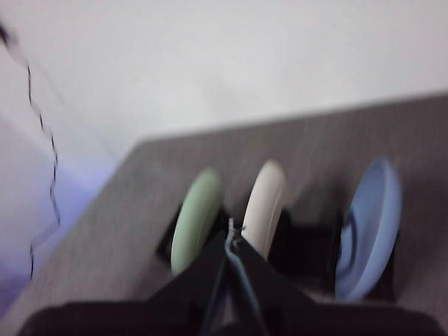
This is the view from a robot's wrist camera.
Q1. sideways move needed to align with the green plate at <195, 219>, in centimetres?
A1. 5.4 centimetres left

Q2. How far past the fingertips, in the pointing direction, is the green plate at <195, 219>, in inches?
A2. About 13.8 inches

